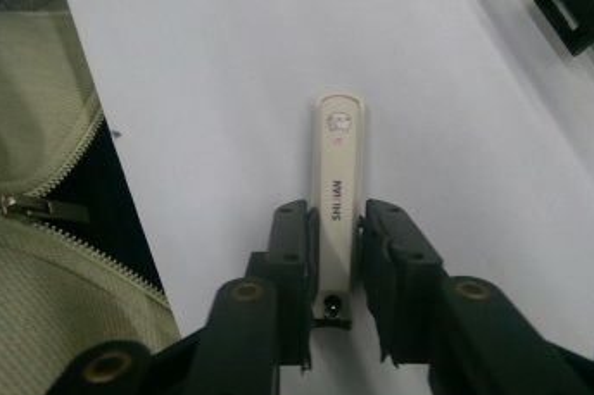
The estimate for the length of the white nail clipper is 6 centimeters.
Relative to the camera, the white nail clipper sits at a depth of 11 centimeters.
